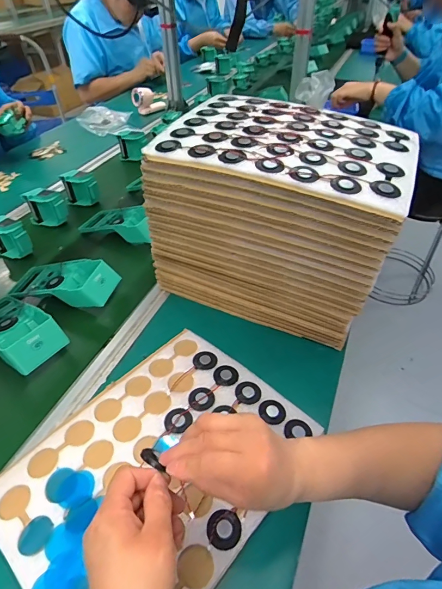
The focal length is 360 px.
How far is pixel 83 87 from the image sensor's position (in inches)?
59.58

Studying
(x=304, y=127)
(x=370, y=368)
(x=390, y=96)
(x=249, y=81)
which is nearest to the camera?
(x=304, y=127)

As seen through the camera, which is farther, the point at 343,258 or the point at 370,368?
the point at 370,368

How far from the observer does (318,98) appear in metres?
0.981

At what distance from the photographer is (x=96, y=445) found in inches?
16.69

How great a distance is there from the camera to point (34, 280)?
641mm

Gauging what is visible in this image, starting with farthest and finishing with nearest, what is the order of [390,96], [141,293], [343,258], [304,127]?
1. [390,96]
2. [141,293]
3. [304,127]
4. [343,258]

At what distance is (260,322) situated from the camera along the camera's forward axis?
0.575m

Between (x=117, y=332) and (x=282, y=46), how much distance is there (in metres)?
1.967

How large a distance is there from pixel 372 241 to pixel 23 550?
0.480 metres

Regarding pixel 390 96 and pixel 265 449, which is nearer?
pixel 265 449

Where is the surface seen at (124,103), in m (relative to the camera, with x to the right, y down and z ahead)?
(-0.415, -0.819, 1.545)

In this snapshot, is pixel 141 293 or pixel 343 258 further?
pixel 141 293

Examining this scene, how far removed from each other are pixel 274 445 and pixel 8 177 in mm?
1001

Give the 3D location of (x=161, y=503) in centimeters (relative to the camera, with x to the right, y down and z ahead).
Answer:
(-4.4, 15.6, 26.9)

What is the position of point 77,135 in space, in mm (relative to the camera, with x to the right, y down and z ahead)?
(-466, -516, 1170)

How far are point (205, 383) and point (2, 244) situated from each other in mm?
522

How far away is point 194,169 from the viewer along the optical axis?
1.418 feet

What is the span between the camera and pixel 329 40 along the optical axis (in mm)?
1938

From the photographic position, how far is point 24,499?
1.264 feet

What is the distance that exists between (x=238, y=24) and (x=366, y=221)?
43.8 cm

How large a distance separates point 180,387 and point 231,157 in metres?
0.299

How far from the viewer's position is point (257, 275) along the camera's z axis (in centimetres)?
50.5
